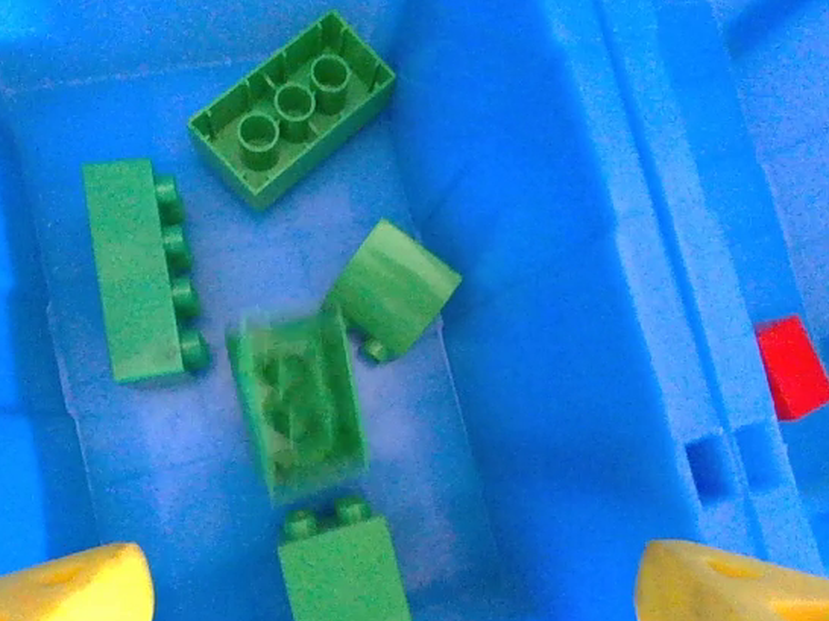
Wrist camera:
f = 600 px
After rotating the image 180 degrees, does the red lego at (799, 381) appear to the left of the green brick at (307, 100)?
yes
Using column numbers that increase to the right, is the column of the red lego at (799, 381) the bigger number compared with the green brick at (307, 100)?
yes
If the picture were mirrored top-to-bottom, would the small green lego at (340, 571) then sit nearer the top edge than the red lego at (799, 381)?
yes
